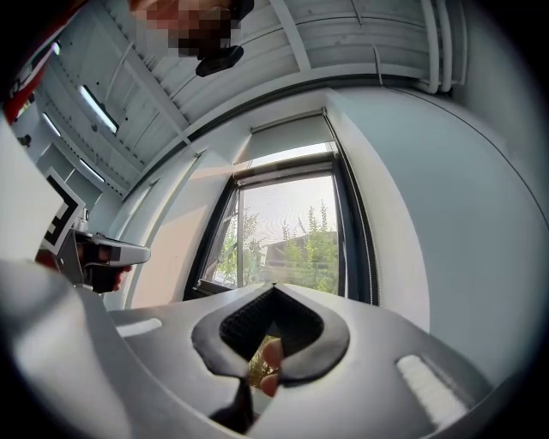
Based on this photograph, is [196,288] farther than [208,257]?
No

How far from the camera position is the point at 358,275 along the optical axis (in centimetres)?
35.3

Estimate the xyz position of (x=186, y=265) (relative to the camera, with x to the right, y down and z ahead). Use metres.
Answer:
(-0.429, 0.227, 0.552)

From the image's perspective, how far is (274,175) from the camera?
0.833m

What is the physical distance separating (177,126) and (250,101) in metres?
1.057

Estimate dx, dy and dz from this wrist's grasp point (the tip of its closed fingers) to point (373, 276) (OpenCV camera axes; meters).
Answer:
(0.292, 0.111, 0.194)

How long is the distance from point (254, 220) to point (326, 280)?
23.97 inches

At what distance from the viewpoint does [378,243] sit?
0.986ft

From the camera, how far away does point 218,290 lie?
20.35 inches

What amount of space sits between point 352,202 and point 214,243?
71.5 centimetres

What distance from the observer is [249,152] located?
986 millimetres

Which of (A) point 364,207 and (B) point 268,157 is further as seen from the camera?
(B) point 268,157

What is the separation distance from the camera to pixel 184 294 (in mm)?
509

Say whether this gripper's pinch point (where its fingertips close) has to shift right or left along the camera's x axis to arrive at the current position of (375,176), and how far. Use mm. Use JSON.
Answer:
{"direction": "right", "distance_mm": 276}

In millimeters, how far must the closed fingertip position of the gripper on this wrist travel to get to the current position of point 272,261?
754

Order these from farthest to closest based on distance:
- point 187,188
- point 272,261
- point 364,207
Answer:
point 272,261
point 187,188
point 364,207

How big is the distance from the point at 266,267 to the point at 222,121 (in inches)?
68.77

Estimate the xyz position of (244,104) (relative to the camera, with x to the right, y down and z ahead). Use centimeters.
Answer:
(-33.7, -130.9, 117.3)

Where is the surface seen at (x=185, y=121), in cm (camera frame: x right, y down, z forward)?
(-126.3, -140.8, 138.9)

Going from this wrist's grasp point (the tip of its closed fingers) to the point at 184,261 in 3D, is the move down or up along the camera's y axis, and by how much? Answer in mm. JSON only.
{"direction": "down", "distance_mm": 150}

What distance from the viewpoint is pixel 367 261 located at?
0.338 metres

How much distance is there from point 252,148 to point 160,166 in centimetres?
218.0

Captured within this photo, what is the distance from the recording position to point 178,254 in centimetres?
51.9

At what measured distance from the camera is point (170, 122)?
1229mm

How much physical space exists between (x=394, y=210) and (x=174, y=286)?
0.814 m

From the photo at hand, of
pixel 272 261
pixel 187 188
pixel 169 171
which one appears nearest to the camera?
pixel 187 188

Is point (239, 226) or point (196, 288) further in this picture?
point (239, 226)
